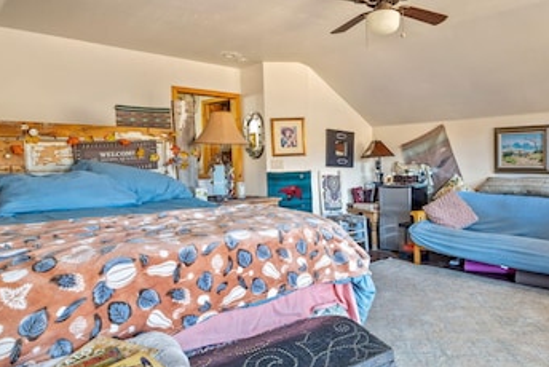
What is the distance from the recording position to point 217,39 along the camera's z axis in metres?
3.79

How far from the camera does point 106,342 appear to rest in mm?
1448

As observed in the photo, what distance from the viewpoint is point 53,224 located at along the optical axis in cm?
229

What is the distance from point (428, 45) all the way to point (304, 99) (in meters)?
1.69

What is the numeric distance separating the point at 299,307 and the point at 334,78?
11.7ft

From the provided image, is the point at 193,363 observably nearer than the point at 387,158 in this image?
Yes

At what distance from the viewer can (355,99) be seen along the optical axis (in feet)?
16.9

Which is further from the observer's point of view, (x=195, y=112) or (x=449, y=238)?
(x=195, y=112)

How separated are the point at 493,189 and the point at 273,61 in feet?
9.65

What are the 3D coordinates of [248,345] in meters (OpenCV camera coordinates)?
(-0.08, 0.61, 1.62)

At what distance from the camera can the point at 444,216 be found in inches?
157

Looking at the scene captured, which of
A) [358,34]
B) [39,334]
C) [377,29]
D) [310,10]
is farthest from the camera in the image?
[358,34]

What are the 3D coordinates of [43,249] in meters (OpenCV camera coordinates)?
(-0.80, 0.23, 1.65)

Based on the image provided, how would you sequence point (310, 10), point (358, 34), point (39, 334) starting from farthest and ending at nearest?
point (358, 34)
point (310, 10)
point (39, 334)

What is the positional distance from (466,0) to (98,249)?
2.86 m

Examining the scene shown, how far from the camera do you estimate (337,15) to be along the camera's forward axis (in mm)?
3126

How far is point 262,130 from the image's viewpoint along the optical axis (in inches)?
187

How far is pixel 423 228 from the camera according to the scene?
404 centimetres

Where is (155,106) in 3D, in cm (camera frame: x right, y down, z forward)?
(-119, -84, 442)

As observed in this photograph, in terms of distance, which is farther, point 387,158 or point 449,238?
point 387,158

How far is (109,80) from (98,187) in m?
1.60

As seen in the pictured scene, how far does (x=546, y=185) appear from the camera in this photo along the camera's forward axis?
3.69 meters

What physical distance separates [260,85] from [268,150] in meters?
0.78
